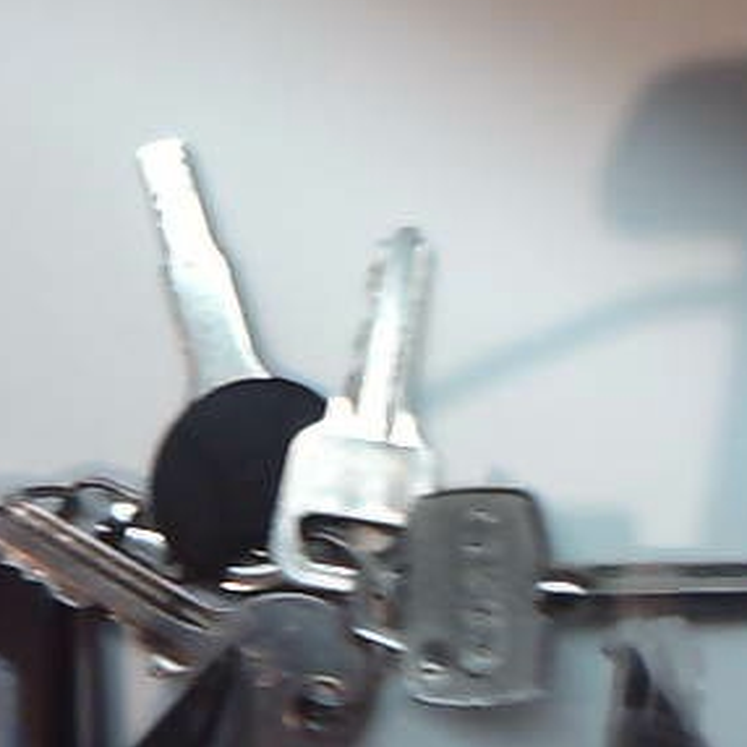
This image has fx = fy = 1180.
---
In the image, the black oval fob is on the left.
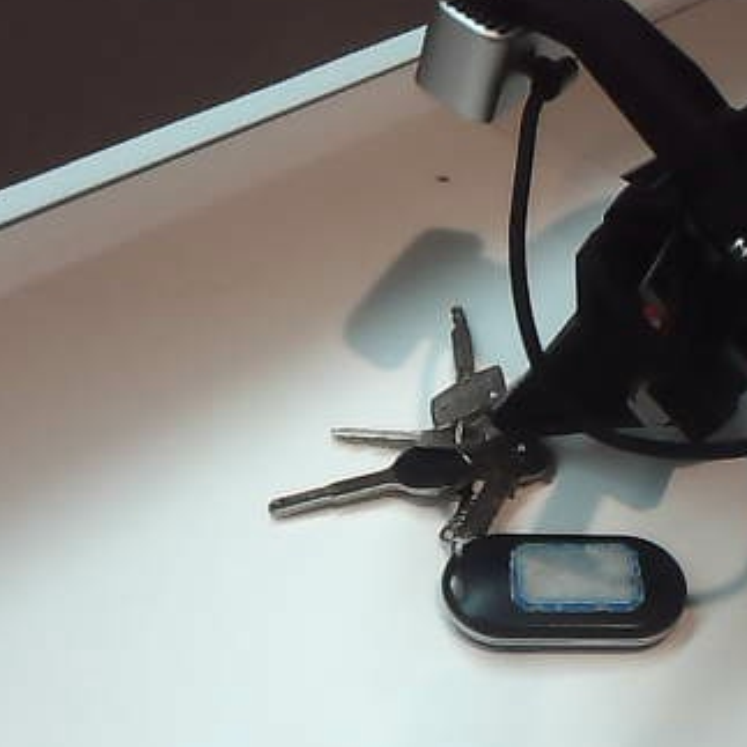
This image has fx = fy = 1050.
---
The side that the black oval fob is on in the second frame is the right.
